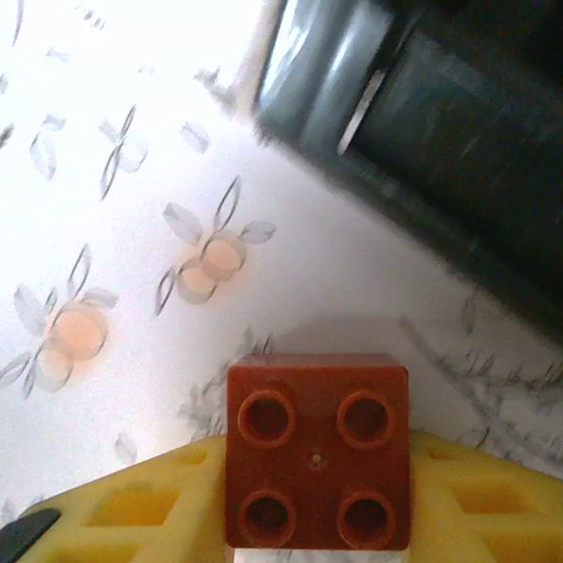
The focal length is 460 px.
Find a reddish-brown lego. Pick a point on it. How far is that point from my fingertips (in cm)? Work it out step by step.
Where the fingertips would meet: at (315, 455), depth ~ 9.3 cm
Reddish-brown lego: at (318, 458), depth ~ 7.8 cm
Ahead = object depth - fingertip depth = 7.8 - 9.3 = -1.5 cm
Right of the fingertips ~ 0.0 cm
Down from the fingertips ~ -0.6 cm
Straight-line distance = sqrt(ahead**2 + right**2 + down**2) = sqrt((-1.5)**2 + 0.0**2 + (-0.6)**2) = 1.6 cm
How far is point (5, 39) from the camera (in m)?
0.106
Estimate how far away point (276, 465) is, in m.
0.078
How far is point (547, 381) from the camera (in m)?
0.095
